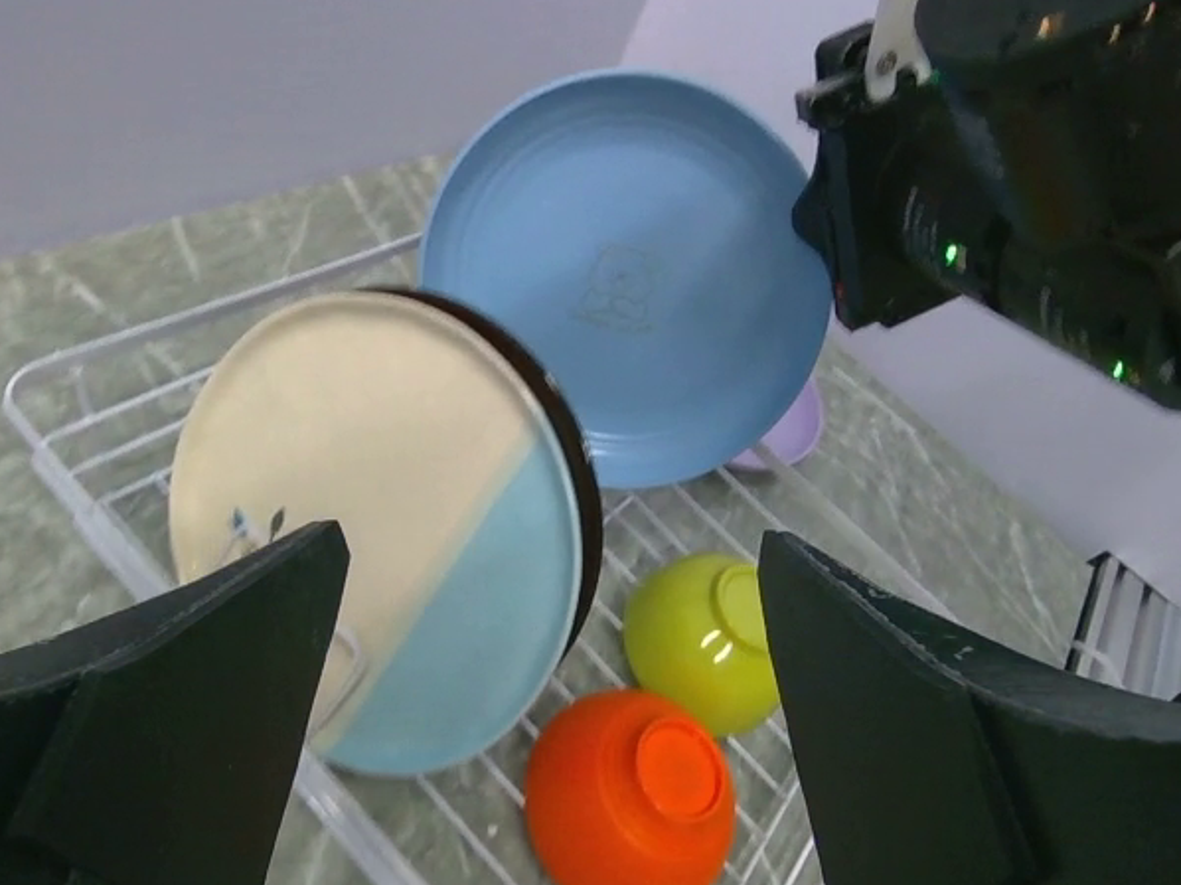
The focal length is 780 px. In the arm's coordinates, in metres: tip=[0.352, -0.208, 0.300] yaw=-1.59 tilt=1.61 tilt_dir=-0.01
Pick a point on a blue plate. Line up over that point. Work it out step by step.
Blue plate: pixel (611, 220)
Where the gripper would land: (342, 880)
Offset right in the picture ≈ 0.046 m
Offset up in the picture ≈ 0.249 m
Picture right, in the arm's axes = (cos(yaw), sin(yaw)) = (cos(-1.59), sin(-1.59)) = (-0.019, -1.000)
Picture up, in the arm's axes = (-sin(yaw), cos(yaw)) = (1.000, -0.019)
Move = offset right × picture right + offset up × picture up = 0.046 × (-0.019, -1.000) + 0.249 × (1.000, -0.019) = (0.248, -0.051) m
Goal = tip + move = (0.352, -0.208) + (0.248, -0.051) = (0.600, -0.259) m
Length of the move = √(0.248² + (-0.051)²) = 0.253 m
Lined up already (within 0.02 m)? 0.253 ≥ 0.02, so no
